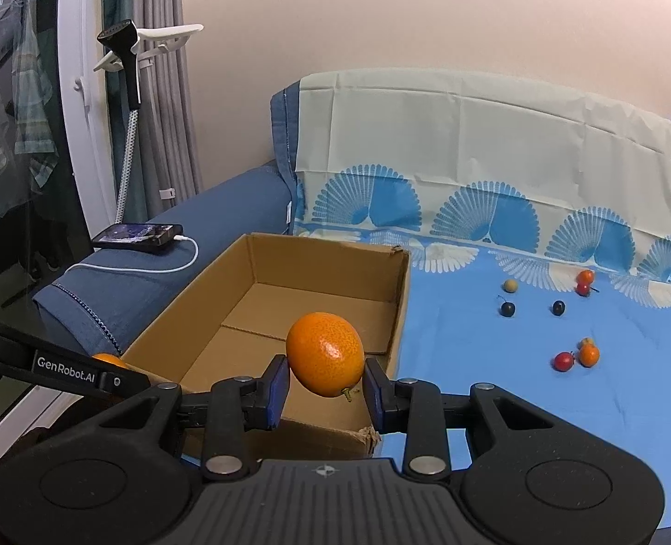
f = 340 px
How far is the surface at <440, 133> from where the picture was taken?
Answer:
74.1 centimetres
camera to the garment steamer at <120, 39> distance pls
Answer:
59.4 centimetres
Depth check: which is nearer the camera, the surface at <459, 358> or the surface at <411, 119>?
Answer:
The surface at <459, 358>
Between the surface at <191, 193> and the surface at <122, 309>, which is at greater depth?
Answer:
The surface at <191, 193>
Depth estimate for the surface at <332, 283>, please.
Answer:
59.8 centimetres
